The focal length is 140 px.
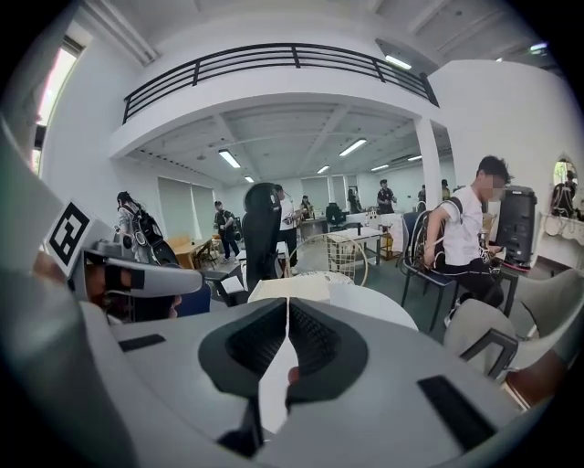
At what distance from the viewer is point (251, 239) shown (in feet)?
2.328

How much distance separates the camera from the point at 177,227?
3.112 m

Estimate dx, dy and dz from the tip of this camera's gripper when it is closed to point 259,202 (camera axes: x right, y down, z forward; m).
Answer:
(-0.172, -0.217, 0.658)

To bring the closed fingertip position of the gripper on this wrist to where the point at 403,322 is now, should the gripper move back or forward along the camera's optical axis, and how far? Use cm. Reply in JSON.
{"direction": "forward", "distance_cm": 15.9}

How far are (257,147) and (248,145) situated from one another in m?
0.268

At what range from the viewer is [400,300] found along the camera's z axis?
3.607 feet

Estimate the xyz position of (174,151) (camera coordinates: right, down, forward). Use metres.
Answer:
(-2.514, -1.729, 2.198)

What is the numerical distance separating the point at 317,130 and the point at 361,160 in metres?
2.818

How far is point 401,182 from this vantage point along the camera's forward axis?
445.9 centimetres

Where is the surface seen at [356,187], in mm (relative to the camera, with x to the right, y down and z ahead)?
(2553, -1700, 4971)

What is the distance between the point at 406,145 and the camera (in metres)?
3.258

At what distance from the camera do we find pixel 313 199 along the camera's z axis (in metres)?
4.931

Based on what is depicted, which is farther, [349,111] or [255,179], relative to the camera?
[255,179]

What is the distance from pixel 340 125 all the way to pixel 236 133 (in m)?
2.191

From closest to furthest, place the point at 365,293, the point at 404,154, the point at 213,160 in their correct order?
the point at 365,293, the point at 213,160, the point at 404,154

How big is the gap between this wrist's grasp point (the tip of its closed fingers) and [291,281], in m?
0.384

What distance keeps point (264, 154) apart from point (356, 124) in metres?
2.554

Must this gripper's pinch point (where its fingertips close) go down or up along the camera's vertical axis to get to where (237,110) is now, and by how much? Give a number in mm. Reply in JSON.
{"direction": "up", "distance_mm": 1897}

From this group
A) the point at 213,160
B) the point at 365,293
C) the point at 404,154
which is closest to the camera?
the point at 365,293

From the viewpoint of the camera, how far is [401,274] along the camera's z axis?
145.0 cm

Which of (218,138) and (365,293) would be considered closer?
(365,293)

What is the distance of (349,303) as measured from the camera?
1.292 feet

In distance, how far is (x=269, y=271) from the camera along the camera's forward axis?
0.889 m

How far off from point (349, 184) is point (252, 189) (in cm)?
505.4

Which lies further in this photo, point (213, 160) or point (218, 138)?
point (213, 160)

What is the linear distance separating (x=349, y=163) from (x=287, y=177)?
7.836 feet

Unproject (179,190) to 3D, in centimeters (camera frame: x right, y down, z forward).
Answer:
(-318.9, -116.1, 321.9)
